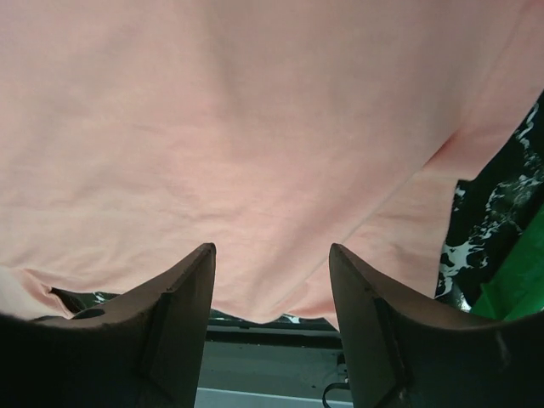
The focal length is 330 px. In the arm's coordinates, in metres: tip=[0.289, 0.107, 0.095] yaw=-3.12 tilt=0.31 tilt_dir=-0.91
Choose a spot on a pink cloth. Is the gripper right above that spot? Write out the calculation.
Pink cloth: at (274, 131)
Spot straight below the gripper: (297, 162)
Error right in the picture ≈ -0.015 m
Error up in the picture ≈ 0.020 m
Picture right, in the arm's axes = (cos(yaw), sin(yaw)) = (cos(-3.12), sin(-3.12)) = (-1.000, -0.022)
Picture up, in the arm's axes = (-sin(yaw), cos(yaw)) = (0.022, -1.000)
Move = error right · picture right + error up · picture up = -0.015 · (-1.000, -0.022) + 0.020 · (0.022, -1.000) = (0.015, -0.020) m
Target = tip + move = (0.289, 0.107) + (0.015, -0.020) = (0.304, 0.087) m
Length of the move = √(0.015² + (-0.020)²) = 0.025 m
Lined up (within 0.02 m)? 0.025 ≥ 0.02, so no
